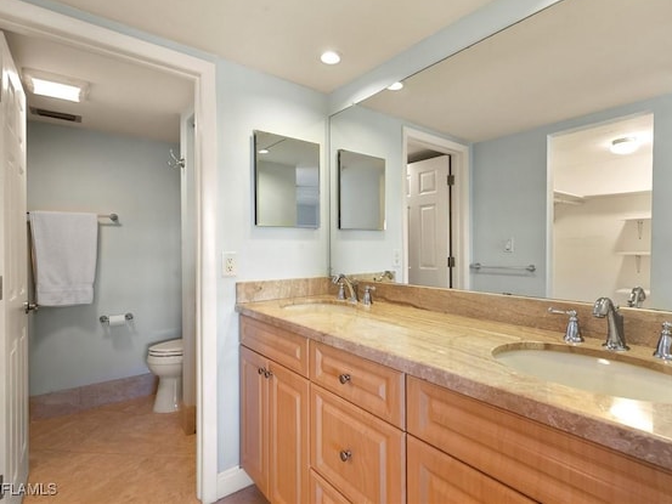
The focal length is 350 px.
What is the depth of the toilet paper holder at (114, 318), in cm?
279.1
